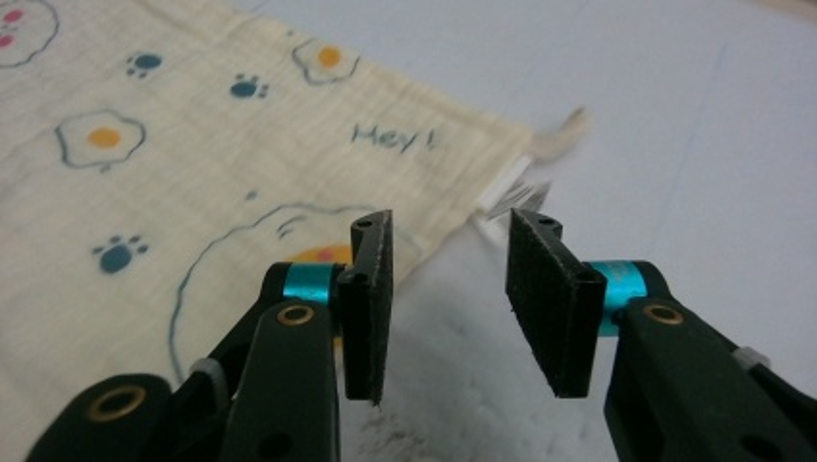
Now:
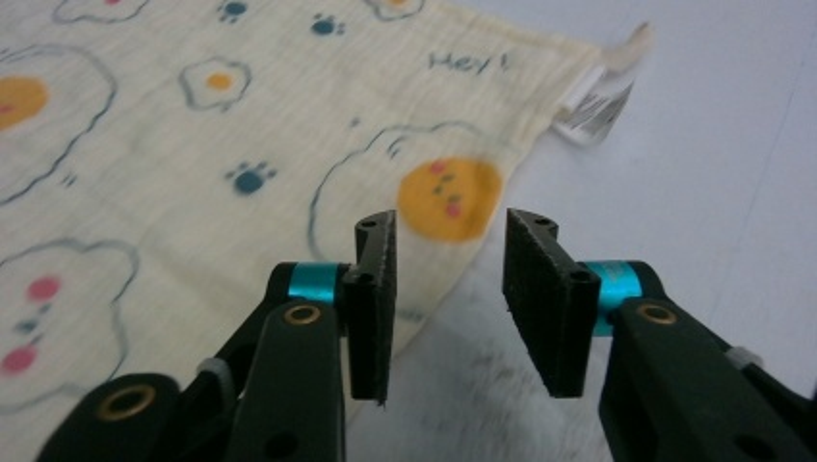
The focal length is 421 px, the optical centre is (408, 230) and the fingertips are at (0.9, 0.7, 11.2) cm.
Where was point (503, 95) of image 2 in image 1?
[424, 178]
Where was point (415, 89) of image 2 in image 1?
[329, 164]
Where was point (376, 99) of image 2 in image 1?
[284, 172]
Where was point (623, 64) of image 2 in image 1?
[552, 153]
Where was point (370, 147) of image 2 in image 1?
[259, 224]
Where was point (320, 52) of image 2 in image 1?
[234, 116]
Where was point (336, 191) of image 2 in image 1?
[209, 272]
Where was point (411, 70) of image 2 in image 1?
[330, 142]
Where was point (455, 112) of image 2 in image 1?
[367, 194]
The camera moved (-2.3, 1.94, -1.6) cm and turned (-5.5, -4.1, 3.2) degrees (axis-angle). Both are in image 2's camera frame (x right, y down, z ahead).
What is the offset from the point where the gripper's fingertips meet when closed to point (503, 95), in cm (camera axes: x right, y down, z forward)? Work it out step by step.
Match in image 1: (424, 178)
Lens distortion: small
Without the rotation = (424, 178) rotated by (5.5, 4.1, -3.2) degrees = (451, 134)
Disparity in x = 451 − 503 = -52 px
Pixels from centre = 451 − 408 = 43 px
Depth = (focal length × move right − pixels from centre × move ahead) ÷ disparity = (421 × (-2.3) − 43 × (-1.6)) ÷ (-52) = (-968.3 − (-68.8)) ÷ (-52) = -899.5 ÷ (-52) = 17.3 cm
Right of the camera = (x − centre x) × depth ÷ focal length = (503 − 408) × 17.3 ÷ 421 = 3.9 cm
Down from the camera = (y − centre y) × depth ÷ focal length = (95 − 230) × 17.3 ÷ 421 = -5.5 cm
From the fingertips = (right, down, depth) − fingertips = (3.9, -5.5, 17.3) − (0.9, 0.7, 11.2) = (3.0, -6.2, 6.1) cm
Between the fingers? no
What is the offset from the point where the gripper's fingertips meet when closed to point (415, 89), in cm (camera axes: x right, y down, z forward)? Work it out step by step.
Match in image 1: (329, 164)
Lens distortion: small
Without the rotation = (329, 164) rotated by (5.5, 4.1, -3.2) degrees = (354, 127)
Disparity in x = 354 − 415 = -61 px
Pixels from centre = 354 − 408 = -54 px
Depth = (focal length × move right − pixels from centre × move ahead) ÷ disparity = (421 × (-2.3) − (-54) × (-1.6)) ÷ (-61) = (-968.3 − 86.4) ÷ (-61) = -1054.7 ÷ (-61) = 17.3 cm
Right of the camera = (x − centre x) × depth ÷ focal length = (415 − 408) × 17.3 ÷ 421 = 0.3 cm
Down from the camera = (y − centre y) × depth ÷ focal length = (89 − 230) × 17.3 ÷ 421 = -5.8 cm
From the fingertips = (right, down, depth) − fingertips = (0.3, -5.8, 17.3) − (0.9, 0.7, 11.2) = (-0.6, -6.5, 6.1) cm
Between the fingers? no
